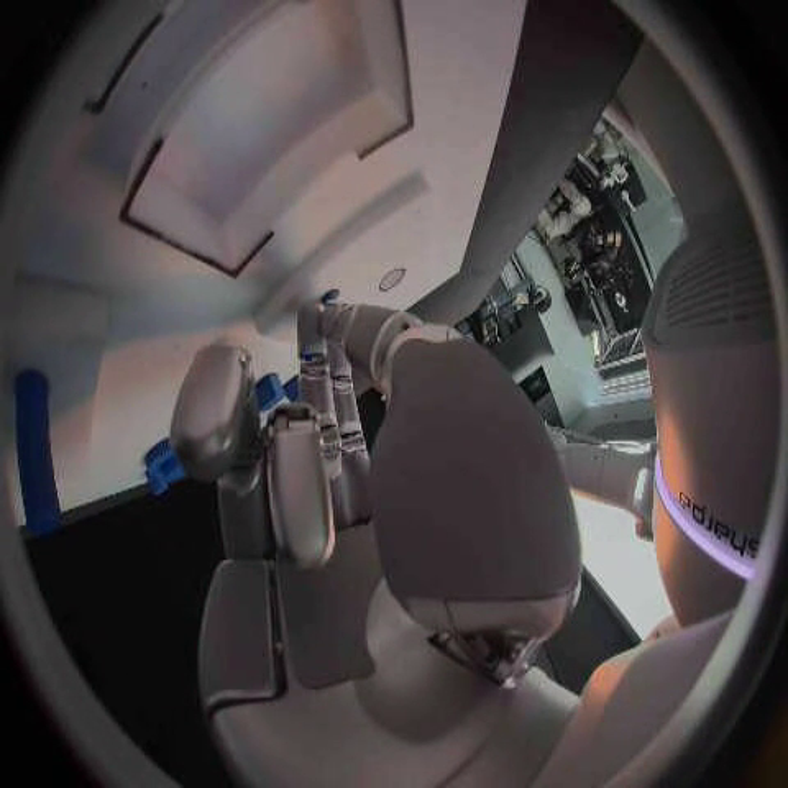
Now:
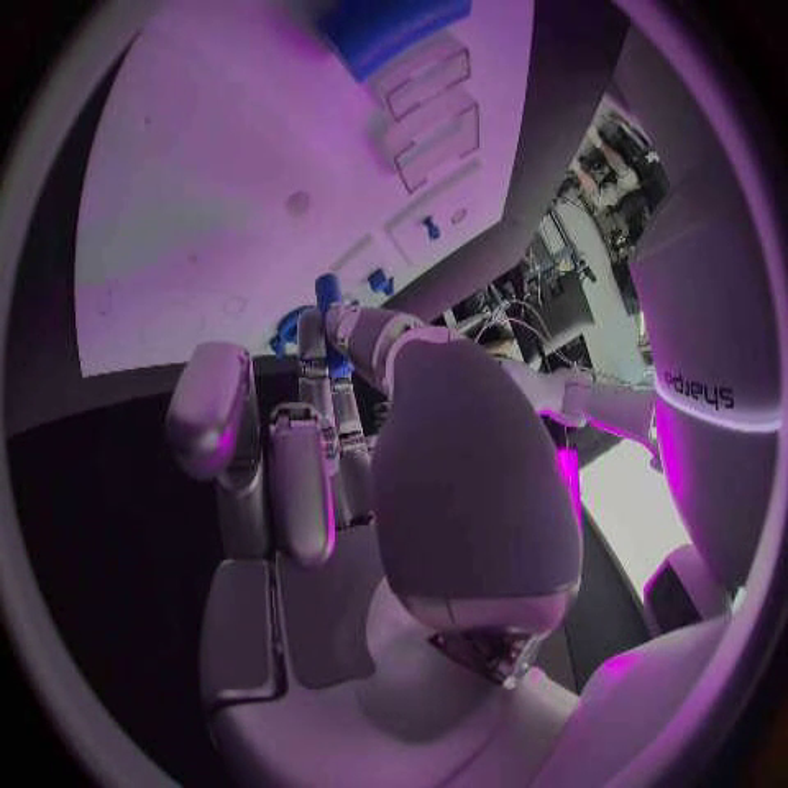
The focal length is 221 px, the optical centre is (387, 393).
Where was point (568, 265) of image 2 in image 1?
[525, 297]
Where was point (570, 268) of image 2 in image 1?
[527, 300]
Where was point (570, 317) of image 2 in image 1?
[529, 350]
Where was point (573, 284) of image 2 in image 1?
[531, 317]
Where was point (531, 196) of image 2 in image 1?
[501, 236]
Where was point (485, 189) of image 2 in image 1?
[436, 231]
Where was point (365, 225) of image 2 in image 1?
[202, 336]
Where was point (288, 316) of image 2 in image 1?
[154, 451]
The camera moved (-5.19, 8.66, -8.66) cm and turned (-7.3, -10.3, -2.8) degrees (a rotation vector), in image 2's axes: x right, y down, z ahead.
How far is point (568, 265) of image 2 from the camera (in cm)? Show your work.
In image 1: (525, 297)
Lens distortion: too large to triangulate
Depth by eye: about 118.5 cm
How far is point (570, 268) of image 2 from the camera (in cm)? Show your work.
In image 1: (527, 300)
Lens distortion: too large to triangulate
Depth by eye: about 118.5 cm
